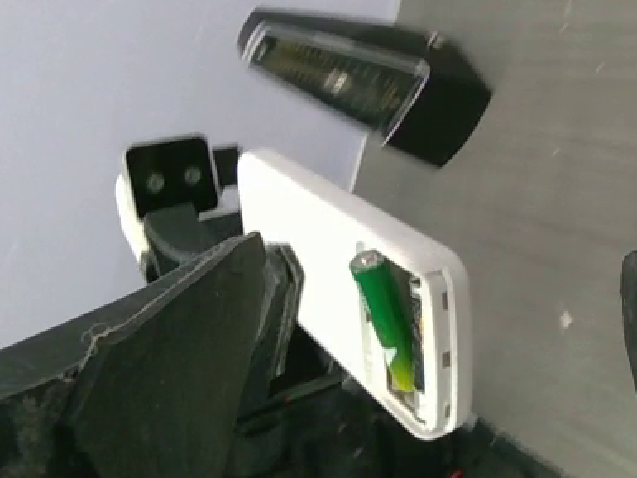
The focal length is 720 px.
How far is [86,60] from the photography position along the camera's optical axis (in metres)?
0.69

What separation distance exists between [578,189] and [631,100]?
2.97 inches

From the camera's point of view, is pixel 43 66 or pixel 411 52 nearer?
pixel 411 52

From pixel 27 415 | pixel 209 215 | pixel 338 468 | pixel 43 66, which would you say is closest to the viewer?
pixel 27 415

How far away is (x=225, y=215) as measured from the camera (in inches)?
13.99

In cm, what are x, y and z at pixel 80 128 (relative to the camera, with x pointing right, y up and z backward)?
(-21.6, 10.5, -70.8)

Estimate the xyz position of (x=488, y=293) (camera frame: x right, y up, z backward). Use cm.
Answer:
(13.8, -4.4, -57.0)

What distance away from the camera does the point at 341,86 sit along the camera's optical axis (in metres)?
0.57

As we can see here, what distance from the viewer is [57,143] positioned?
0.70 m

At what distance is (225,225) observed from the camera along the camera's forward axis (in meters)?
0.35

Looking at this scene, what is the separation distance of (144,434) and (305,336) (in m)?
0.21

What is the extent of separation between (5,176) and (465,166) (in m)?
0.41

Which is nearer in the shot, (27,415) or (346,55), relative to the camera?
(27,415)

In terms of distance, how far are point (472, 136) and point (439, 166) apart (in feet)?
0.14

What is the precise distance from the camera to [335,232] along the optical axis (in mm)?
215

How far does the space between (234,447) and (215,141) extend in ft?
1.45

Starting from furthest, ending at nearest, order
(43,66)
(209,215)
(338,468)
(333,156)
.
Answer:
(333,156) → (43,66) → (338,468) → (209,215)

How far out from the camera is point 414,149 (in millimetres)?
618

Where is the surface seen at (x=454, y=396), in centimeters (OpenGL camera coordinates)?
(3.6, -4.1, -18.8)

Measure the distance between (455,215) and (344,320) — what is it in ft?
1.35

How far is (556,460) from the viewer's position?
490 mm

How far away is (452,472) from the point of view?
564mm

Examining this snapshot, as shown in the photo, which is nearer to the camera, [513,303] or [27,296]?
[513,303]
